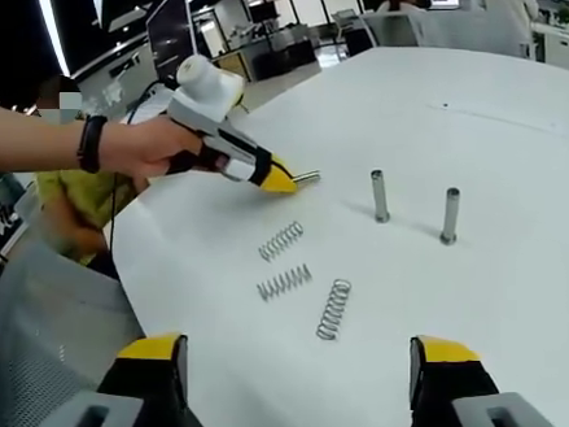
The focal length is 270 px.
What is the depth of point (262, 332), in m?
0.227
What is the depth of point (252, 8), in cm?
388.7
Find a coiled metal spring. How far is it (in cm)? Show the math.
Position in the image: (292, 231)
Endpoints: (261, 256), (301, 225)
Apparent span = √((301 − 261)² + (256 − 225)²) = 51 px
Actual span ≈ 5.7 cm
Distance = focal length × actual span / apparent span = 270 × 5.7 / 51 = 30.2 cm
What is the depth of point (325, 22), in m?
4.707
